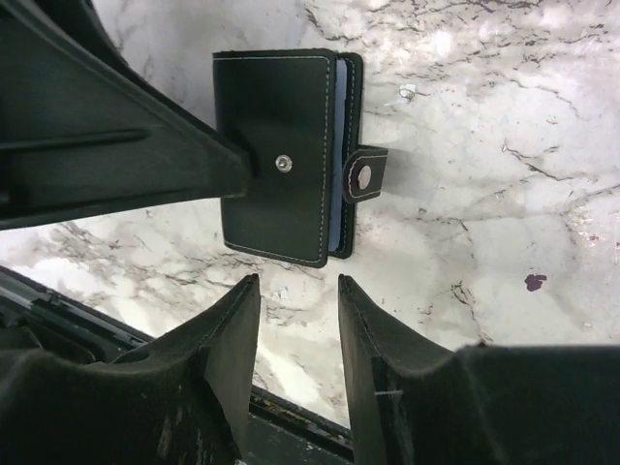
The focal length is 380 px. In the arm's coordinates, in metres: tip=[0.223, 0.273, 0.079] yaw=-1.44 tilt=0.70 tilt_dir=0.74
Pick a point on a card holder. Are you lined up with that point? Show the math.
Card holder: pixel (283, 108)
Where the gripper would land, going straight down: (356, 236)
Gap right in the image: about -0.031 m
Gap up in the image: about 0.067 m
Image right, in the arm's axes = (cos(yaw), sin(yaw)) = (cos(-1.44), sin(-1.44)) = (0.130, -0.991)
Image up, in the arm's axes = (-sin(yaw), cos(yaw)) = (0.991, 0.130)
Move = gap right * image right + gap up * image up = -0.031 * (0.130, -0.991) + 0.067 * (0.991, 0.130) = (0.062, 0.039) m
New position = tip + move = (0.223, 0.273) + (0.062, 0.039) = (0.285, 0.312) m
Distance to move = sqrt(0.062^2 + 0.039^2) = 0.073 m
Lined up (within 0.02 m)? 0.073 >= 0.02, so no
